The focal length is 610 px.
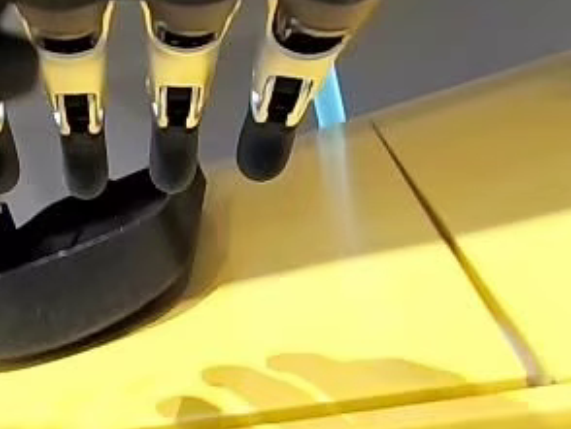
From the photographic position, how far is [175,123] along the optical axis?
171 millimetres

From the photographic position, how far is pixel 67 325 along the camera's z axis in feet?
0.754

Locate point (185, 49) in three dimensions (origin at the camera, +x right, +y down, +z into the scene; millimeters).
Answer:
(-24, -39, 149)

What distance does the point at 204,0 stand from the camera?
0.090 m

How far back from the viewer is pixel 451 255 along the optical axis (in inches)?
9.09

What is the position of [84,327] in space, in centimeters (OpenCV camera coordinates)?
(-7.9, 4.5, 23.2)

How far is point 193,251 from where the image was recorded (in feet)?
0.885

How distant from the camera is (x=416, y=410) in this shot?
15.7 cm

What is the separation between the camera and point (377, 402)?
0.160 metres

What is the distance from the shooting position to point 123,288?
9.34 inches

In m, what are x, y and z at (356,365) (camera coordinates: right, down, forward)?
(0.019, 0.041, 0.174)

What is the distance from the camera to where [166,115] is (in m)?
0.169
